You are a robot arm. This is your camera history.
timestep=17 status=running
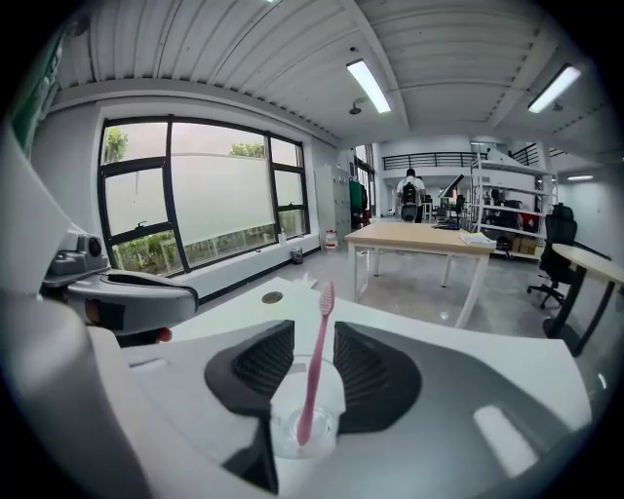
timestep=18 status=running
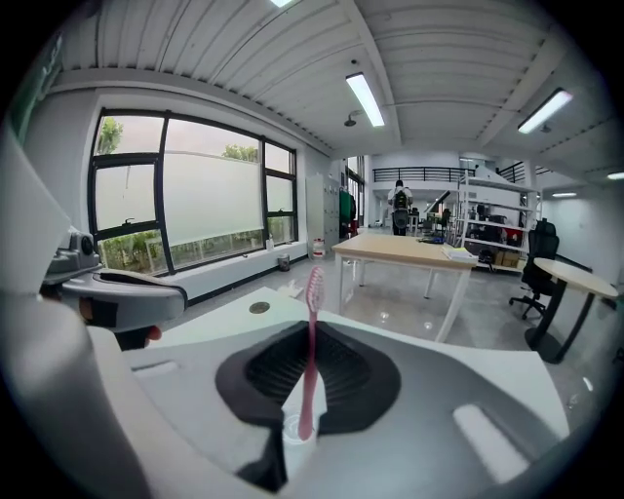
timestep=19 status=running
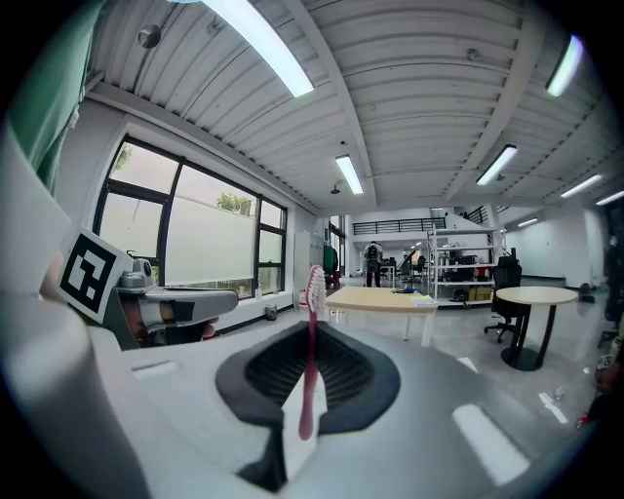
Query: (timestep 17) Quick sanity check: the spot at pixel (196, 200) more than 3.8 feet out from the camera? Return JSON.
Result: {"answer": true}
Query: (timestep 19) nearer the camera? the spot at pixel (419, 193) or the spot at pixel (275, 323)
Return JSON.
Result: {"answer": "spot at pixel (275, 323)"}
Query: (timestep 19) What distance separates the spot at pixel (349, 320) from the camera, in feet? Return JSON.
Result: {"answer_ft": 8.5}
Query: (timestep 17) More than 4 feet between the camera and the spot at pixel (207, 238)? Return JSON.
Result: {"answer": true}
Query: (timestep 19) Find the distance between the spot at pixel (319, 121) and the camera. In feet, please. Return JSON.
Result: {"answer_ft": 5.0}
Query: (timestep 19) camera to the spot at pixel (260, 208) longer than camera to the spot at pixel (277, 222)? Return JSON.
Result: {"answer": false}
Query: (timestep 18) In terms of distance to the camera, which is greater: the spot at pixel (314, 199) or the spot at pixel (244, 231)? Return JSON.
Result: {"answer": "spot at pixel (314, 199)"}
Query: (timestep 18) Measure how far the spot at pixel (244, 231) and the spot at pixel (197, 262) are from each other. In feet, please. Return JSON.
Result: {"answer_ft": 3.1}
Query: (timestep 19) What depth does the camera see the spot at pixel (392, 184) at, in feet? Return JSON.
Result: {"answer_ft": 9.7}
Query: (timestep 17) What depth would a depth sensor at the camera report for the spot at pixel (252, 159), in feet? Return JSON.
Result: {"answer_ft": 7.2}
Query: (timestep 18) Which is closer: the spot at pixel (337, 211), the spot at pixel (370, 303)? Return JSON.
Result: {"answer": "spot at pixel (370, 303)"}
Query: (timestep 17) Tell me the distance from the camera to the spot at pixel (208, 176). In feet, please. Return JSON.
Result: {"answer_ft": 5.7}
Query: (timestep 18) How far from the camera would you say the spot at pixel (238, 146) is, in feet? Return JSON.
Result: {"answer_ft": 6.6}
